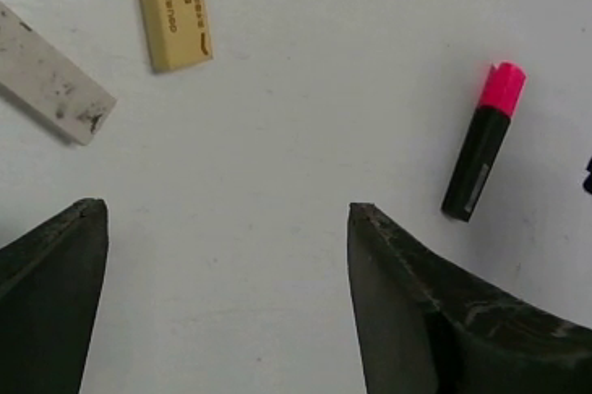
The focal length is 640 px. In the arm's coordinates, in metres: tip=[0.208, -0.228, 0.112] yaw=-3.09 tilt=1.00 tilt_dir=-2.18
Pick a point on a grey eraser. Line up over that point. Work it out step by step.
Grey eraser: at (33, 68)
Where the gripper would land: (33, 159)
Offset right in the picture ≈ -0.004 m
Offset up in the picture ≈ 0.031 m
Picture right, in the arm's axes = (cos(yaw), sin(yaw)) = (cos(-3.09), sin(-3.09)) = (-0.999, -0.052)
Picture up, in the arm's axes = (-sin(yaw), cos(yaw)) = (0.052, -0.999)
Move = offset right × picture right + offset up × picture up = -0.004 × (-0.999, -0.052) + 0.031 × (0.052, -0.999) = (0.006, -0.031) m
Target = tip + move = (0.208, -0.228) + (0.006, -0.031) = (0.214, -0.259) m
Length of the move = √(0.006² + (-0.031)²) = 0.032 m
Lined up before moving (within 0.02 m)? 0.032 ≥ 0.02, so no
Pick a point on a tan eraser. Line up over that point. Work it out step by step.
Tan eraser: at (175, 21)
Where the gripper would land: (33, 159)
Offset right in the picture ≈ 0.052 m
Offset up in the picture ≈ 0.047 m
Picture right, in the arm's axes = (cos(yaw), sin(yaw)) = (cos(-3.09), sin(-3.09)) = (-0.999, -0.052)
Picture up, in the arm's axes = (-sin(yaw), cos(yaw)) = (0.052, -0.999)
Move = offset right × picture right + offset up × picture up = 0.052 × (-0.999, -0.052) + 0.047 × (0.052, -0.999) = (-0.050, -0.050) m
Target = tip + move = (0.208, -0.228) + (-0.050, -0.050) = (0.158, -0.278) m
Length of the move = √((-0.050)² + (-0.050)²) = 0.071 m
Lined up before moving (within 0.02 m)? 0.071 ≥ 0.02, so no
